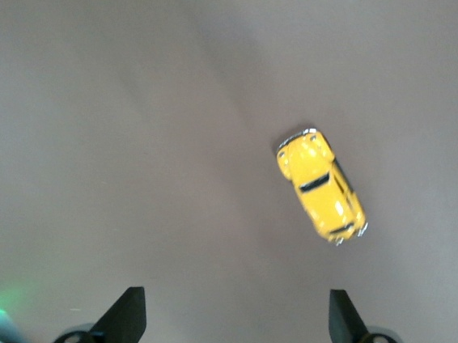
Align with the car: left or right? Right, as far as I can tell.
What's the approach distance from the fingertips to the car? 10.8 centimeters more.
